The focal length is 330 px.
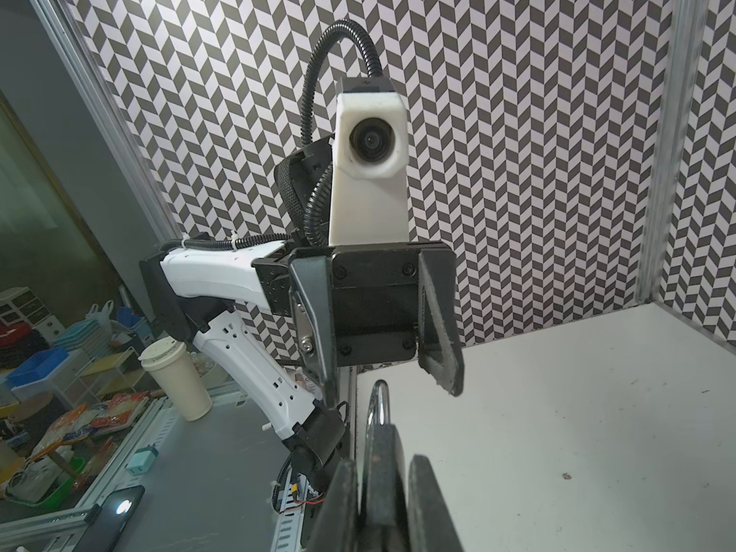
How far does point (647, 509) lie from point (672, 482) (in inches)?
2.30

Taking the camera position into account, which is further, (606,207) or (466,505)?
(606,207)

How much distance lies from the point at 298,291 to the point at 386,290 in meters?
0.06

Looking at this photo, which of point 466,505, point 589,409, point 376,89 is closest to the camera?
point 376,89

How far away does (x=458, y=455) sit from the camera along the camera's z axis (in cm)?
52.2

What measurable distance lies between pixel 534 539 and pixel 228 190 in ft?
2.49

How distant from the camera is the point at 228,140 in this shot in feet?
2.15

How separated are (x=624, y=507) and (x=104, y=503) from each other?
2.935 feet

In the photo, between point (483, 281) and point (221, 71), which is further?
point (483, 281)

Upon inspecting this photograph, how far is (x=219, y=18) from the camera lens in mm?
586

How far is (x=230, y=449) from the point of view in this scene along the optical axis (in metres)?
0.67

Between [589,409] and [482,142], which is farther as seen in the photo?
[482,142]

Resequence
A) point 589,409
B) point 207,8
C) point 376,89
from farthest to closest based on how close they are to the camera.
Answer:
point 207,8 > point 589,409 > point 376,89

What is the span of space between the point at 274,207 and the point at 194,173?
0.17m

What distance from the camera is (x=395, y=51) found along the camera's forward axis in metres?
0.60

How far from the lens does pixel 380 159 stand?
0.17 metres

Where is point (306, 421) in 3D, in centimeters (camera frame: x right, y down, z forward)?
(-9.3, 21.2, 48.5)

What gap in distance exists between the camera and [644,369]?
575 millimetres

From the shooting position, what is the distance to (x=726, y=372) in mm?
527

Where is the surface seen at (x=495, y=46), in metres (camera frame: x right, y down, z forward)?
(0.230, -0.384, 0.599)

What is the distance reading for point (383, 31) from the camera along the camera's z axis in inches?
23.33

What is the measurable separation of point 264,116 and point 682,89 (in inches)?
30.63

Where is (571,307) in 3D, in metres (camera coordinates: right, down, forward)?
(0.514, 0.076, 0.801)
